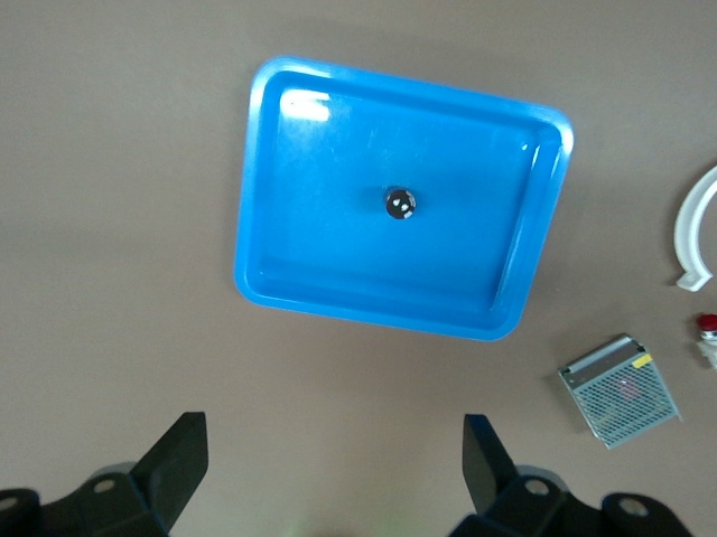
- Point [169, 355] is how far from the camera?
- 545 millimeters
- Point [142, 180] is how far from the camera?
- 477 millimeters
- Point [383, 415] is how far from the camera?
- 579 millimeters
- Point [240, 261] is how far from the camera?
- 478 millimeters
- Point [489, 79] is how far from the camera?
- 453 millimeters
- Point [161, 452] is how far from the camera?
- 121 millimeters
